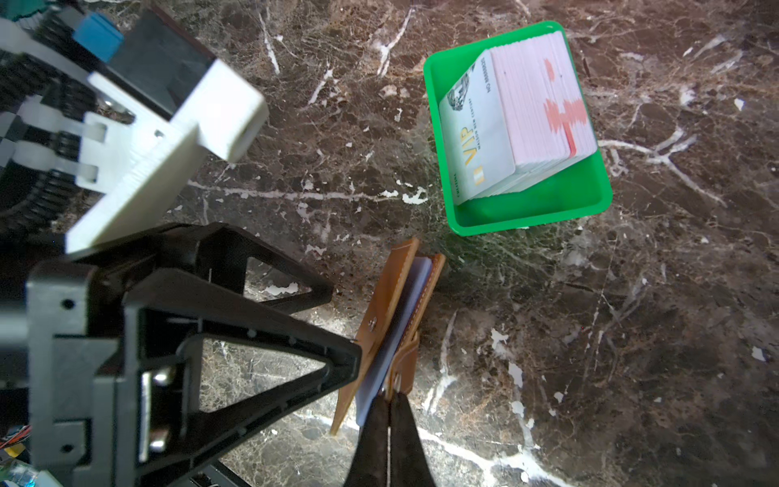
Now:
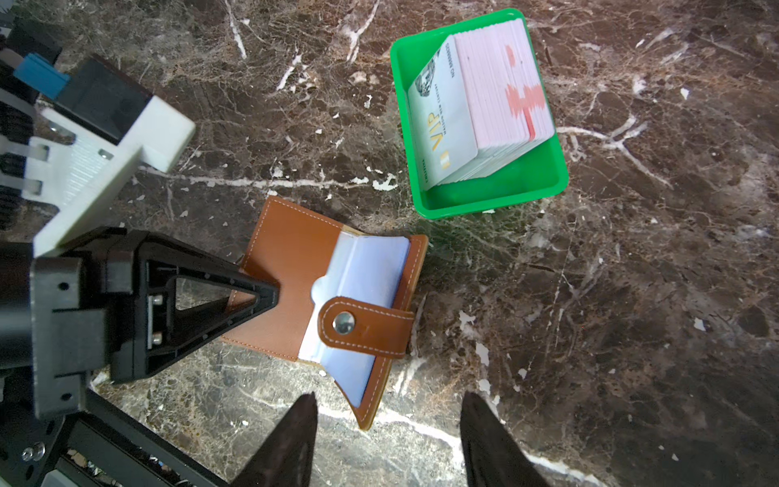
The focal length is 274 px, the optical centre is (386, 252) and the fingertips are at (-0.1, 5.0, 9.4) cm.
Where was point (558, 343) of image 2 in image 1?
[598, 367]
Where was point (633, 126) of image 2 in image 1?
[681, 139]
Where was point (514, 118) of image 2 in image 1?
[553, 133]
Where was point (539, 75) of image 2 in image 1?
[579, 88]
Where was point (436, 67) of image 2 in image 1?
[471, 81]
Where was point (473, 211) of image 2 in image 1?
[508, 228]
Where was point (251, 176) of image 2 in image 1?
[283, 188]
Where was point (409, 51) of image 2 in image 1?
[443, 66]
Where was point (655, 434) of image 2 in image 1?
[707, 471]
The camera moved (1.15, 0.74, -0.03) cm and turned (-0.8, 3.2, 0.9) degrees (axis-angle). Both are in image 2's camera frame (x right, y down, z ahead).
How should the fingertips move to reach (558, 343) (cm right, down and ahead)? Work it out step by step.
Match in image 1: (598, 367)
Lens distortion: small
Corrected for the turn = (598, 367) rotated by (0.8, -3.2, -0.9) degrees = (575, 355)
Parallax in x = 575 - 558 = 17 px
Pixels from centre = 575 - 386 = 189 px
Depth = (focal length * move right - pixels from centre * move ahead) / parallax = (274 * 1.15 - 189 * (-0.03)) / 17 = (315.1 - (-5.67)) / 17 = 320.77 / 17 = 18.9 cm
Right of the camera ≈ 11.9 cm
Down from the camera ≈ 5.8 cm
Offset = (right, down, depth) - fingertips = (11.9, 5.8, 18.9) - (-0.1, 5.0, 9.4) = (12.0, 0.8, 9.5) cm
Between the fingers? no
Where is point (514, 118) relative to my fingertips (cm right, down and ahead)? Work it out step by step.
Match in image 1: (553, 133)
Lens distortion: small
Corrected for the turn = (553, 133) rotated by (0.8, -3.2, -0.9) degrees = (532, 130)
Parallax in x = 532 - 514 = 18 px
Pixels from centre = 532 - 386 = 146 px
Depth = (focal length * move right - pixels from centre * move ahead) / parallax = (274 * 1.15 - 146 * (-0.03)) / 18 = (315.1 - (-4.38)) / 18 = 319.48 / 18 = 17.7 cm
Right of the camera ≈ 8.3 cm
Down from the camera ≈ -8.2 cm
Offset = (right, down, depth) - fingertips = (8.3, -8.2, 17.7) - (-0.1, 5.0, 9.4) = (8.4, -13.2, 8.3) cm
Between the fingers? no
